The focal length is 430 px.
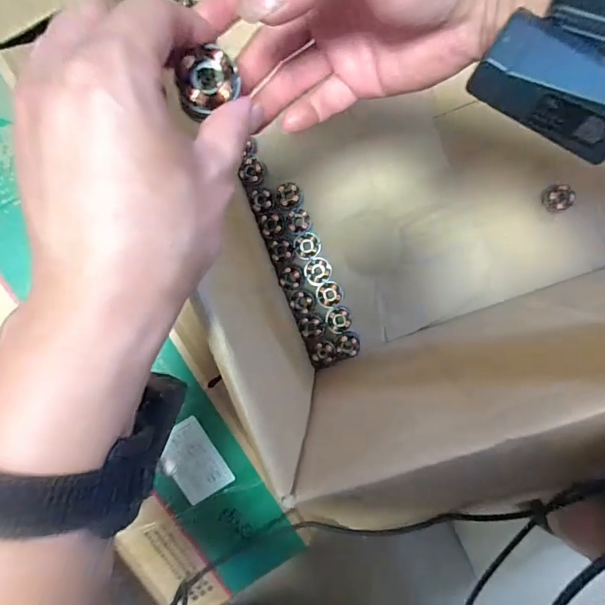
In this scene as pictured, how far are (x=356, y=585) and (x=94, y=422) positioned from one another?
587mm

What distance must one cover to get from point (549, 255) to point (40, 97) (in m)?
0.507

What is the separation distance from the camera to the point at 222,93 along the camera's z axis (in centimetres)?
19.9

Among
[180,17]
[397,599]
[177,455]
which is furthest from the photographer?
[397,599]

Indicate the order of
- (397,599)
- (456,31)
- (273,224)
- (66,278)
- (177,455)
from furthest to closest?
(397,599) > (273,224) > (177,455) > (456,31) > (66,278)

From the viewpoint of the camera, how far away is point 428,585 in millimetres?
587

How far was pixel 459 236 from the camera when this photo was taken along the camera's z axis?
49.2cm

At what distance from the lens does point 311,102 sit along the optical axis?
0.815 ft

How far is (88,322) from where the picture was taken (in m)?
0.147

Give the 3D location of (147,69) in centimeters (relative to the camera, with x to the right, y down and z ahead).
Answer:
(-5.3, -8.0, 14.8)

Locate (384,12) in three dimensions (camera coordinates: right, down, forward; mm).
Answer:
(36, -128, 191)

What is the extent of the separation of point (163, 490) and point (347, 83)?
1.315ft

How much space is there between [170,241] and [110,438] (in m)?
0.074

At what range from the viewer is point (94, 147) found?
143 millimetres

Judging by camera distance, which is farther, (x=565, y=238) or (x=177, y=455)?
(x=565, y=238)

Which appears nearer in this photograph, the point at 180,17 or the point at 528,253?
the point at 180,17

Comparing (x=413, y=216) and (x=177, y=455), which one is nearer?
(x=177, y=455)

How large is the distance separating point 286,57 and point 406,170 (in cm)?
26.6

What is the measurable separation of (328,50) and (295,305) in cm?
28.9

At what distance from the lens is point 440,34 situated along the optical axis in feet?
0.689

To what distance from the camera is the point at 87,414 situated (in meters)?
0.145

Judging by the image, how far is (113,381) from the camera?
0.491 ft

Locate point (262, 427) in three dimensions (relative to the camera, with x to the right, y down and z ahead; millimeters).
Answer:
(-22, 68, 235)
